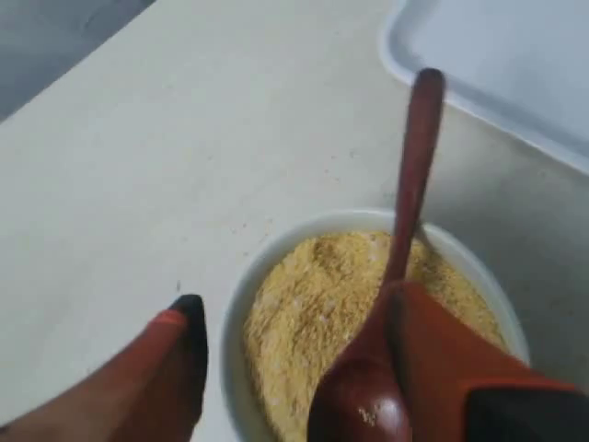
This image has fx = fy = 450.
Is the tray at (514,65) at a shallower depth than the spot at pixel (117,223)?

Yes

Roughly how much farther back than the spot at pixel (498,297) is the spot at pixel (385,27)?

0.104 m

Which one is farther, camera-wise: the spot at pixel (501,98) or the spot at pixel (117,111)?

The spot at pixel (117,111)

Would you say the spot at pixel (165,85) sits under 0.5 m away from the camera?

Yes

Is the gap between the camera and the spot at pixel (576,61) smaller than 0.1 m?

No

